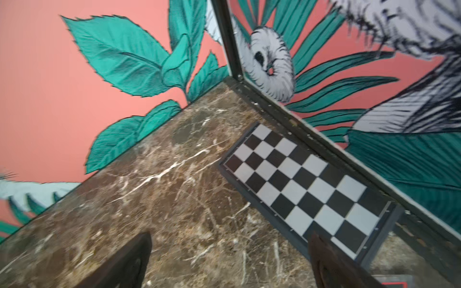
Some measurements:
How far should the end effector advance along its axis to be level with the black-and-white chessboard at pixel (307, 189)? 13.5 cm
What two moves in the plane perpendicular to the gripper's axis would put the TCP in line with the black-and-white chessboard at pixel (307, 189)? 12.0 cm to the right, then 7.7 cm down
